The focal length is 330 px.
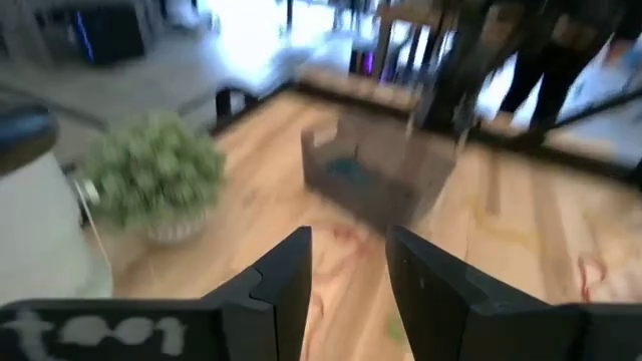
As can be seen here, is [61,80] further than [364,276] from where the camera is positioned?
Yes

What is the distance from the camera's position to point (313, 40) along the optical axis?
3.520 meters

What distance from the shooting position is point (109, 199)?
0.308 m

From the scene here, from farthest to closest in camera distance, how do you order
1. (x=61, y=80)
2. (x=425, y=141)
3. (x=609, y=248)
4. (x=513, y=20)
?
1. (x=61, y=80)
2. (x=425, y=141)
3. (x=609, y=248)
4. (x=513, y=20)

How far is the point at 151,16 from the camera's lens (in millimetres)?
3318

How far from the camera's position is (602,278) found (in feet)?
1.344

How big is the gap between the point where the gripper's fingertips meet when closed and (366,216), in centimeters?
33.2

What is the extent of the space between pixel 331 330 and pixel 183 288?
16.4 centimetres

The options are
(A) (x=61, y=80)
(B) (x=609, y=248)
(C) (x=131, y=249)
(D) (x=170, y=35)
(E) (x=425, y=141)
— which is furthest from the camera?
(D) (x=170, y=35)

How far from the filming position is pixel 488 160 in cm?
60.7

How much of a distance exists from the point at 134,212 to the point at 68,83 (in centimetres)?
302.1

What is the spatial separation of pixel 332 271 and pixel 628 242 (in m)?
0.439

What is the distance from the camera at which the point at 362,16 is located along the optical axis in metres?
3.298

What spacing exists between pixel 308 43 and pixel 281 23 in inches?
25.55

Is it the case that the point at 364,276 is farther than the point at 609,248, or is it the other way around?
the point at 609,248

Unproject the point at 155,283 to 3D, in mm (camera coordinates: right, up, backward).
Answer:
(-181, -107, -349)

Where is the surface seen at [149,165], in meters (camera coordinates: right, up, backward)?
(-0.168, 0.018, -0.314)

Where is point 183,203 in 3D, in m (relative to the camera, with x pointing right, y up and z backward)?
(-0.144, -0.019, -0.333)

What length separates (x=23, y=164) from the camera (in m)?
0.213

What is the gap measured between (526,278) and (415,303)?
39.9cm

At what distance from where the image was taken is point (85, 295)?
31.2cm

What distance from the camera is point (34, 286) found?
254 mm

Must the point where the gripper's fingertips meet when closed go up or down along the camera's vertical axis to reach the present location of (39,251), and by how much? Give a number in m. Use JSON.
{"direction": "down", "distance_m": 0.032}

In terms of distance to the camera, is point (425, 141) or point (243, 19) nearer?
point (425, 141)

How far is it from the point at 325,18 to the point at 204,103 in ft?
6.456

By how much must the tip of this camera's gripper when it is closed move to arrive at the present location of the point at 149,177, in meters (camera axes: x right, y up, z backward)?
(-0.178, 0.025, -0.204)

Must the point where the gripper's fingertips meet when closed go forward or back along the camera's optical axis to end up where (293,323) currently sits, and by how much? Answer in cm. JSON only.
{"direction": "back", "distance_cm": 3.9}
